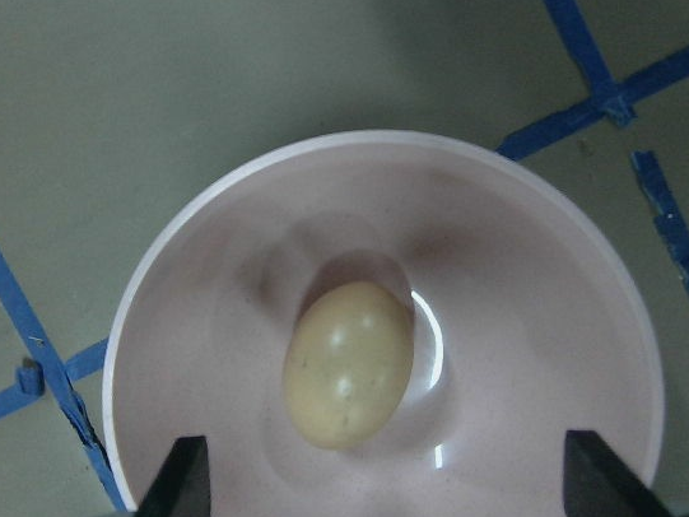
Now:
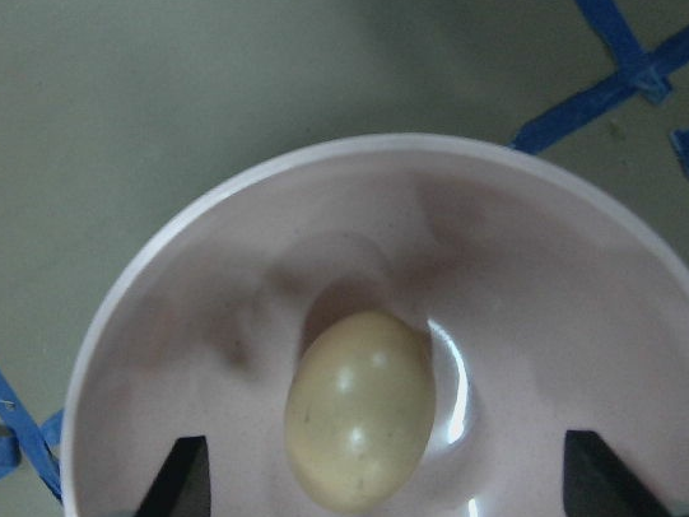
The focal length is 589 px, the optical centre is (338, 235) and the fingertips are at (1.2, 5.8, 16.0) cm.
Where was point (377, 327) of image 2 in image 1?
[369, 295]
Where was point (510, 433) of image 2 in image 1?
[473, 397]
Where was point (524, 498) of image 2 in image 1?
[481, 452]
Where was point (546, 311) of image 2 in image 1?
[512, 292]
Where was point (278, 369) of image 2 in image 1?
[281, 326]
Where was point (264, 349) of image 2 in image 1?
[271, 306]
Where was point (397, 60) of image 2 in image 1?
[407, 69]
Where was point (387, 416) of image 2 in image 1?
[371, 367]
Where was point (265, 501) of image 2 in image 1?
[259, 439]
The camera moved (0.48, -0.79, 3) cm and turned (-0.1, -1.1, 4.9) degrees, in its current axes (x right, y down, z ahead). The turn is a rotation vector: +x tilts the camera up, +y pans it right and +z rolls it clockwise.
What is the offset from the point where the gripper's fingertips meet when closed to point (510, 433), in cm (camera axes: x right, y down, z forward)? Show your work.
In image 1: (473, 397)
Lens distortion: small
Without the rotation = (473, 397) rotated by (0.1, 1.1, -4.9) degrees = (498, 384)
Parallax in y = 384 − 433 = -49 px
Pixels from centre = 384 − 235 = 149 px
Depth = (focal length × move down − pixels from centre × move ahead) ÷ parallax = (589 × (-0.79) − 149 × 3) ÷ (-49) = (-465.31 − 447) ÷ (-49) = -912.31 ÷ (-49) = 18.6 cm
Right of the camera = (x − centre x) × depth ÷ focal length = (510 − 338) × 18.6 ÷ 589 = 5.4 cm
Down from the camera = (y − centre y) × depth ÷ focal length = (433 − 235) × 18.6 ÷ 589 = 6.3 cm
From the fingertips = (right, down, depth) − fingertips = (5.4, 6.3, 18.6) − (1.2, 5.8, 16.0) = (4.2, 0.5, 2.6) cm
Between the fingers? no
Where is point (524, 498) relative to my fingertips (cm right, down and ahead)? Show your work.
In image 1: (481, 452)
Lens distortion: small
Without the rotation = (481, 452) rotated by (0.1, 1.1, -4.9) degrees = (511, 438)
Parallax in y = 438 − 498 = -60 px
Pixels from centre = 438 − 235 = 203 px
Depth = (focal length × move down − pixels from centre × move ahead) ÷ parallax = (589 × (-0.79) − 203 × 3) ÷ (-60) = (-465.31 − 609) ÷ (-60) = -1074.31 ÷ (-60) = 17.9 cm
Right of the camera = (x − centre x) × depth ÷ focal length = (524 − 338) × 17.9 ÷ 589 = 5.7 cm
Down from the camera = (y − centre y) × depth ÷ focal length = (498 − 235) × 17.9 ÷ 589 = 8.0 cm
From the fingertips = (right, down, depth) − fingertips = (5.7, 8.0, 17.9) − (1.2, 5.8, 16.0) = (4.5, 2.2, 1.9) cm
Between the fingers? no
